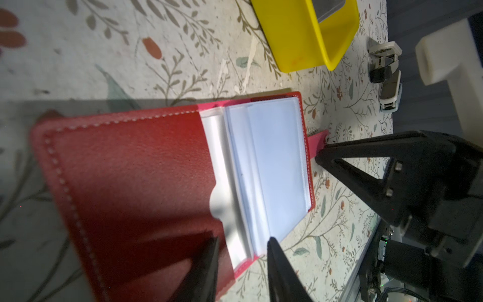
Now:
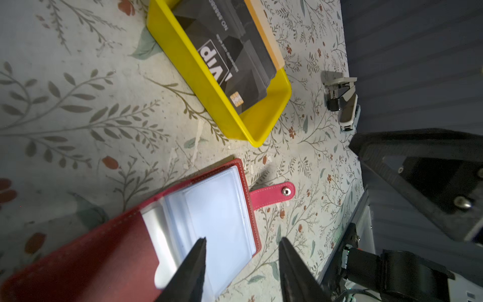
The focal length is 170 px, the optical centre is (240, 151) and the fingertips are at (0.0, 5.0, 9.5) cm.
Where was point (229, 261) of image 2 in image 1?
[286, 210]
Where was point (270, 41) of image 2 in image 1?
out of view
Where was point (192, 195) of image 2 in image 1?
[255, 112]
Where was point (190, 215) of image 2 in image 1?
[252, 138]
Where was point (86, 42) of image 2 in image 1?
out of view
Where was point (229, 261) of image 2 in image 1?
[286, 209]
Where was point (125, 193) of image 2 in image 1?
[168, 96]
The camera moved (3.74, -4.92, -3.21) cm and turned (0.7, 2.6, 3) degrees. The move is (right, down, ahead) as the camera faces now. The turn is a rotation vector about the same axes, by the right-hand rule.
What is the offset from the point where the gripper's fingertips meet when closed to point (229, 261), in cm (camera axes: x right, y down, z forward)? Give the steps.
Same point in image 1: (286, 210)
Lens distortion: small
With the camera's turn undone = (286, 210) rotated by (-0.7, -2.6, -3) degrees = (281, 209)
Parallax in x = 281 - 229 = 52 px
Pixels from centre = 281 - 240 = 41 px
Depth = (focal length * move right - pixels from centre * move ahead) / parallax = (170 * 3.74 - 41 * (-3.21)) / 52 = (635.8 - (-131.61)) / 52 = 767.41 / 52 = 14.8 cm
Right of the camera ~ -1.0 cm
Down from the camera ~ 9.1 cm
Offset = (right, down, depth) - fingertips = (-1.0, 9.1, 14.8) - (0.0, 5.0, 9.5) = (-1.0, 4.1, 5.3) cm
If I closed now, would that point be between the fingertips? no
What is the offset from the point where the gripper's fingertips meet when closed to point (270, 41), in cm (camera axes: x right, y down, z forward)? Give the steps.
Same point in image 1: out of view, so can't triangulate
Depth by eye ~ 15.8 cm
Right of the camera ~ 2.8 cm
Down from the camera ~ -9.6 cm
Offset = (right, down, depth) - fingertips = (2.8, -9.6, 15.8) - (0.0, 5.0, 9.5) = (2.8, -14.6, 6.3) cm
If I closed now, would that point be between the fingertips? no
